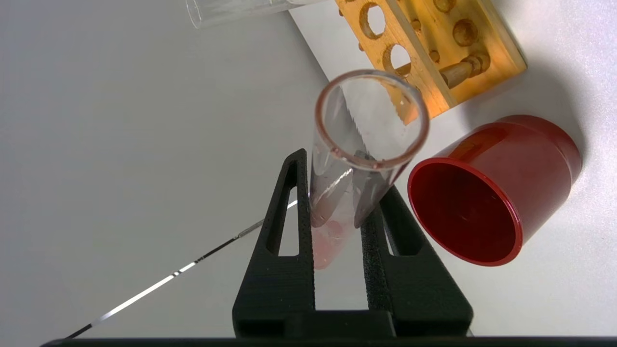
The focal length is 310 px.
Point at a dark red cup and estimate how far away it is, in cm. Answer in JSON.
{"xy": [517, 187], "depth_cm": 17.8}
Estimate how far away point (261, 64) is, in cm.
39.5
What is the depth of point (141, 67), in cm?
34.8
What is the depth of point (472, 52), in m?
0.226
